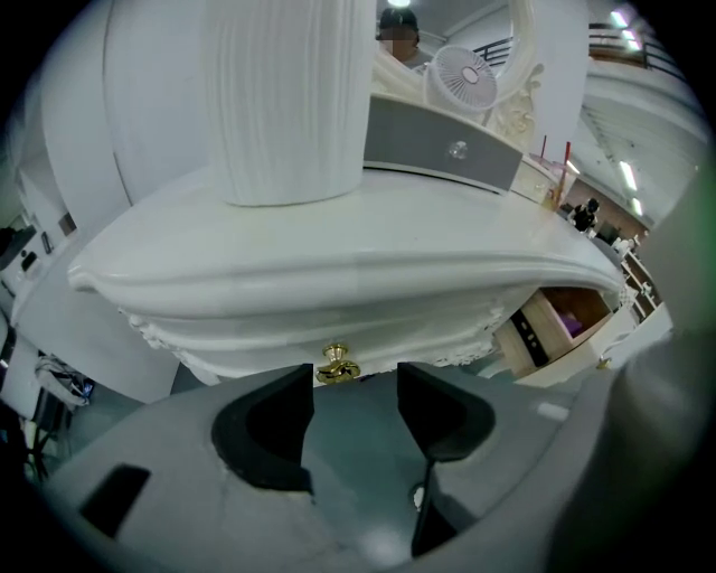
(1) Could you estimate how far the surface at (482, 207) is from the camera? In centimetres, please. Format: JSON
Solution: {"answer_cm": 13.0}
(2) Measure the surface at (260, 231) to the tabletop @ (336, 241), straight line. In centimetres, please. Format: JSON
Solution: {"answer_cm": 3.4}
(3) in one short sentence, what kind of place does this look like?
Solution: it looks like a large indoor space with furniture and long ceiling lights.
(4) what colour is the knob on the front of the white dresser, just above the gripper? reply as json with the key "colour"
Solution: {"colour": "gold"}
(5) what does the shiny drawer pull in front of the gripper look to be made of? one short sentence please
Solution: it looks like it's made of polished metal.
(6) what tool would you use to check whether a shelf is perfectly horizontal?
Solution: a spirit level
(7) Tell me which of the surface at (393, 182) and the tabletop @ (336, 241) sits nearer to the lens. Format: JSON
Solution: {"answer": "tabletop @ (336, 241)"}
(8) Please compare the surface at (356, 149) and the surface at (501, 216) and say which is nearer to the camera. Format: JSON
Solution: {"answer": "surface at (356, 149)"}
